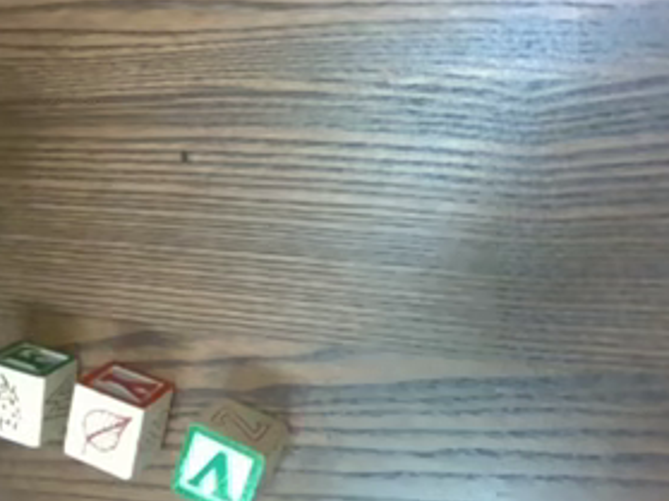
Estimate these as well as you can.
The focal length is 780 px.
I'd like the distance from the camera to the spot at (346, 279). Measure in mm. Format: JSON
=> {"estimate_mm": 280}
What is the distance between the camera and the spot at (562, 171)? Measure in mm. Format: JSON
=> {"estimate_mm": 259}
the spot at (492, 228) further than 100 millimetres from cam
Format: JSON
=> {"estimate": true}
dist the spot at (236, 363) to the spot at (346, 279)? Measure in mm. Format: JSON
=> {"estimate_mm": 54}
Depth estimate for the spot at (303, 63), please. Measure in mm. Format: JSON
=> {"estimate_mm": 271}
